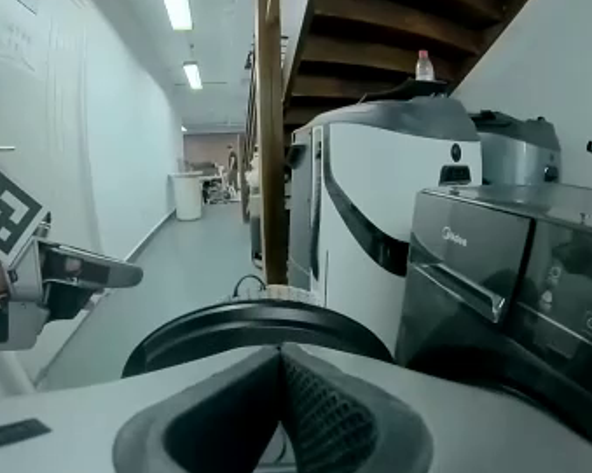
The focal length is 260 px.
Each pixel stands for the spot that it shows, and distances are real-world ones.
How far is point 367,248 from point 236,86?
423.8 centimetres

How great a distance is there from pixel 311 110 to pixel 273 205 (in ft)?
2.315

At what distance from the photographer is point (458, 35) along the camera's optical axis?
48.03 inches

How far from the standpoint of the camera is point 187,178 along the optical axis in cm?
369.1

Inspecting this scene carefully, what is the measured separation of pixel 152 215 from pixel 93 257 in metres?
3.142

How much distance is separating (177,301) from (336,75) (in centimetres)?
180.4

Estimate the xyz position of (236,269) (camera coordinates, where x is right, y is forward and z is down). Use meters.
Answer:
(-0.479, 2.103, 0.273)

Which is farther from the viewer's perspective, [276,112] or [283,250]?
[283,250]

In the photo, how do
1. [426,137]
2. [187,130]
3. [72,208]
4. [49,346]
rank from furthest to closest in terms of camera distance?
[187,130] > [72,208] > [49,346] > [426,137]

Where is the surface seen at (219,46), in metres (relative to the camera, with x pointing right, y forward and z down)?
(-1.003, 2.899, -2.514)

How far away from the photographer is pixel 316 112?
67.54 inches

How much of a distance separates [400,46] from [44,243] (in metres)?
1.880

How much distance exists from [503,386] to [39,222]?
1.671 ft

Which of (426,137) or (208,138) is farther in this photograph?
(208,138)

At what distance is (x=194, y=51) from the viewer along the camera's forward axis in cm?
297.5

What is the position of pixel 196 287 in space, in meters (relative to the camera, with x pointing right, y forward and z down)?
(-0.706, 1.805, 0.370)

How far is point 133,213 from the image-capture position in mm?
2346

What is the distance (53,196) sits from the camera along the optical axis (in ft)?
3.710

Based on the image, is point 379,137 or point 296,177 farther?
point 296,177

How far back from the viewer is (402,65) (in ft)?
4.619

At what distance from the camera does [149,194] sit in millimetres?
2838

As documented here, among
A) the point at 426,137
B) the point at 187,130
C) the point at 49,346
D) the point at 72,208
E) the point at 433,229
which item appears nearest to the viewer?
the point at 433,229

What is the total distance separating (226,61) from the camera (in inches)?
133.34
